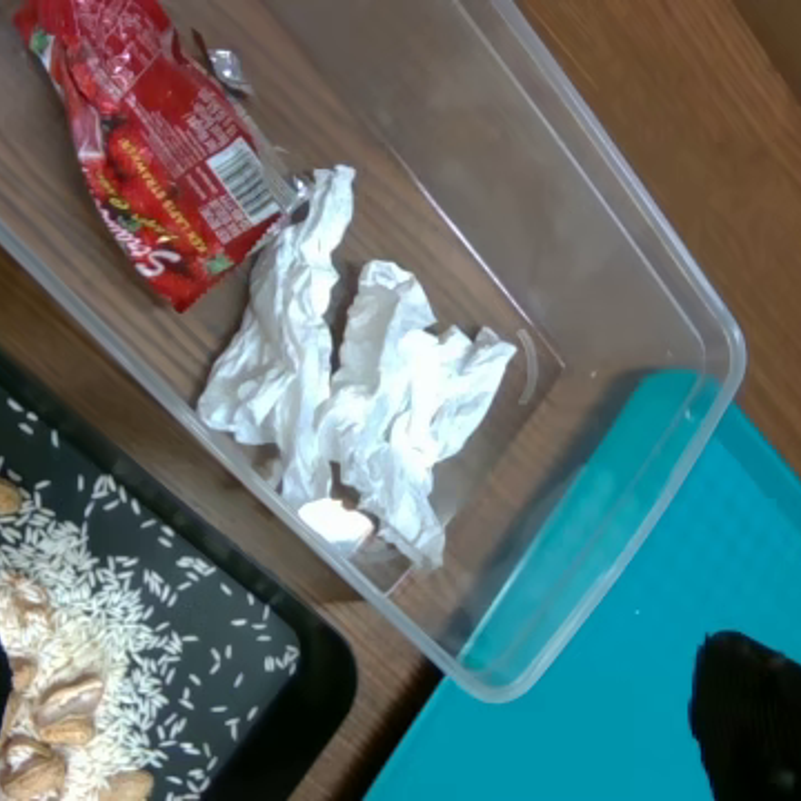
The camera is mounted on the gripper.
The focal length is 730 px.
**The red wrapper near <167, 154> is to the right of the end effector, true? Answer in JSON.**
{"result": false}

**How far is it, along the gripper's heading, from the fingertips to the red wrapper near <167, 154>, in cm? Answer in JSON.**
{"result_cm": 22.4}

